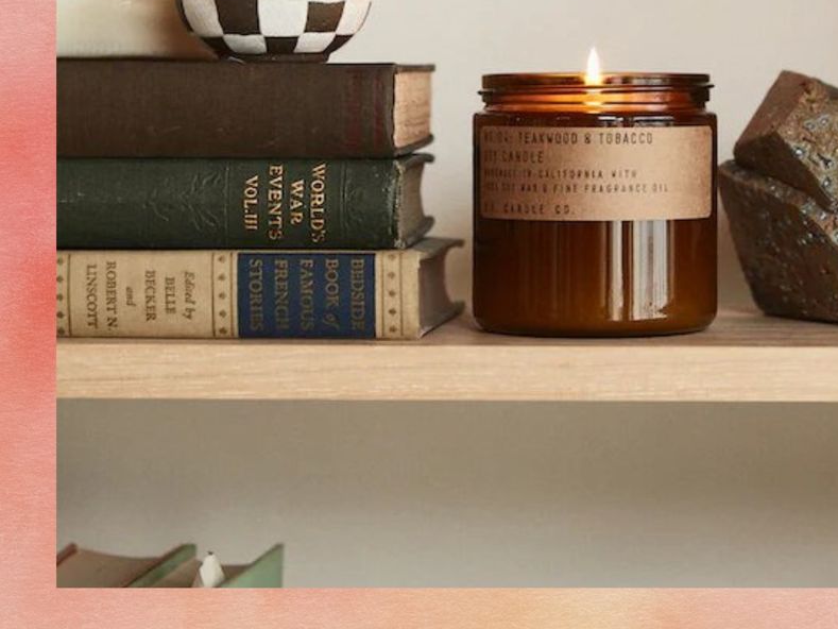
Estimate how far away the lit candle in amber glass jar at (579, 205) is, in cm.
111.5
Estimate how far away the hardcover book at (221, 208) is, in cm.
111.3
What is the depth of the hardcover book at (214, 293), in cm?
111.1
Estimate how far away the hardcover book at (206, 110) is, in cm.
111.6
